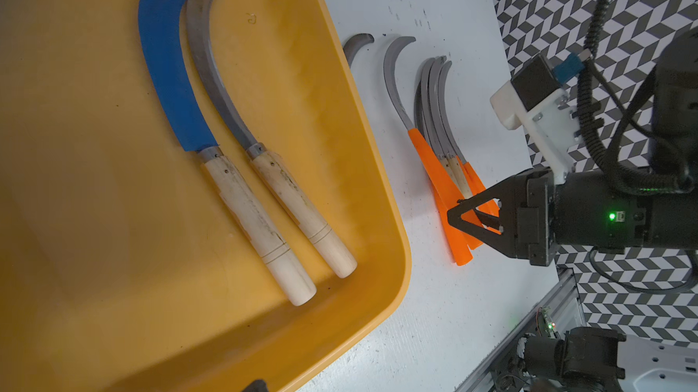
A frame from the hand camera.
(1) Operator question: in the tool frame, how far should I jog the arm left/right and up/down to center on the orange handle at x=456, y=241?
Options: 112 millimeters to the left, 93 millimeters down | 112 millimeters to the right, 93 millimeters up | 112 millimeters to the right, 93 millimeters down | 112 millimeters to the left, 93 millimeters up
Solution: 112 millimeters to the right, 93 millimeters down
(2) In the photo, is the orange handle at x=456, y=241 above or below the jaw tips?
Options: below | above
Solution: above
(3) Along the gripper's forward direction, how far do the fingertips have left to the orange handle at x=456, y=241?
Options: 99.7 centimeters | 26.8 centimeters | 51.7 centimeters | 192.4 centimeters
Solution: 26.8 centimeters
